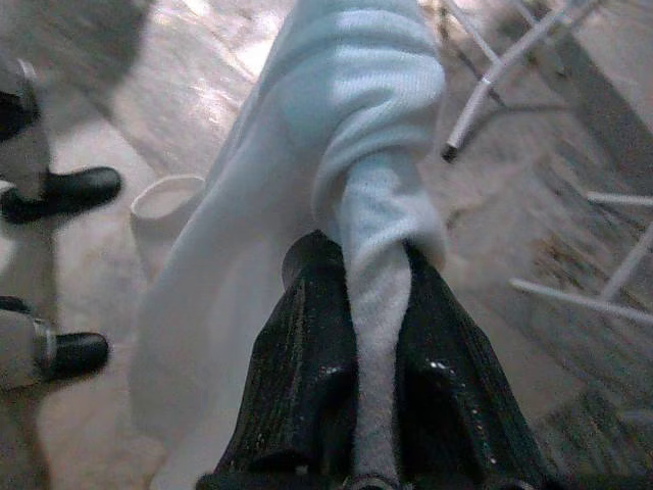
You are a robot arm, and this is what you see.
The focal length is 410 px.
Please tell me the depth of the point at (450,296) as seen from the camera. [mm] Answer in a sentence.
The camera sees the point at (450,296) at a depth of 65 mm.
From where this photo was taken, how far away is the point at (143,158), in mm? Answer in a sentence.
The distance between the camera and the point at (143,158) comes out to 783 mm.
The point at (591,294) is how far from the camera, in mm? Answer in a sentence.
The distance between the lens and the point at (591,294) is 1025 mm.
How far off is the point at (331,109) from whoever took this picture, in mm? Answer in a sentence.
The point at (331,109) lies at roughly 75 mm from the camera.
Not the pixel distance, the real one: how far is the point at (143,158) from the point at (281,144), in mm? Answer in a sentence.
distance from the point at (143,158) to the point at (281,144) is roughly 783 mm
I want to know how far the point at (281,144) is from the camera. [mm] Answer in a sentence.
Measured from the camera, the point at (281,144) is 88 mm away.
